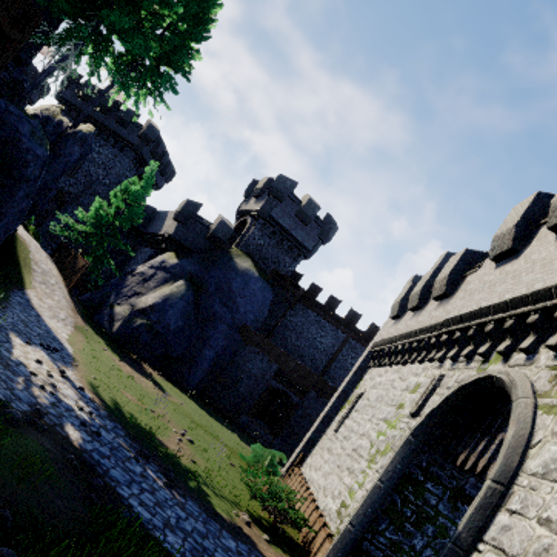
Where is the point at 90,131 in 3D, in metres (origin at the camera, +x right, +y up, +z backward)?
(-9.60, 7.36, -24.14)

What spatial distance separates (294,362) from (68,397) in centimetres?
2249

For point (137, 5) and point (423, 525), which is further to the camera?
point (137, 5)

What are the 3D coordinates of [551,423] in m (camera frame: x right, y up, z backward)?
(4.35, -2.39, -8.53)

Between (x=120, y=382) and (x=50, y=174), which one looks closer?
(x=120, y=382)

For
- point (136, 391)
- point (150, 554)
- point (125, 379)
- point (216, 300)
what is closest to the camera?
point (150, 554)

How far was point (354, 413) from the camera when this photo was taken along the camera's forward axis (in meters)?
22.0

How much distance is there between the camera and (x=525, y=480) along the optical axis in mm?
8073

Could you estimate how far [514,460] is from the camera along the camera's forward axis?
27.8ft

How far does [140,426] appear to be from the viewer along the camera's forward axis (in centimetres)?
1501

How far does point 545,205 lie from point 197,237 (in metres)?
26.6

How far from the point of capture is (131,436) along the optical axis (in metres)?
13.4

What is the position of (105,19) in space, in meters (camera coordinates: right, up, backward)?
(-6.97, 10.23, -19.34)

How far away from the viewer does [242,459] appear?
21.4 metres

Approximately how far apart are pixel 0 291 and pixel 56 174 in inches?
300

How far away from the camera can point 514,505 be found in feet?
25.8

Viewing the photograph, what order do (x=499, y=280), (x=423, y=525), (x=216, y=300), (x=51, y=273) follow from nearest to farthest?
(x=423, y=525) < (x=499, y=280) < (x=51, y=273) < (x=216, y=300)

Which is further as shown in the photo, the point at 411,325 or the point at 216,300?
the point at 216,300

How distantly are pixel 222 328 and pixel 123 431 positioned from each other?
20.2 m

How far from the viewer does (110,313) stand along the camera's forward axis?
31.5 m

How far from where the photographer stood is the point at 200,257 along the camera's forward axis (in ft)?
118

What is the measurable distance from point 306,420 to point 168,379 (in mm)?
10010

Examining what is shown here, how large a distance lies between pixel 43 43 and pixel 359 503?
22.6m
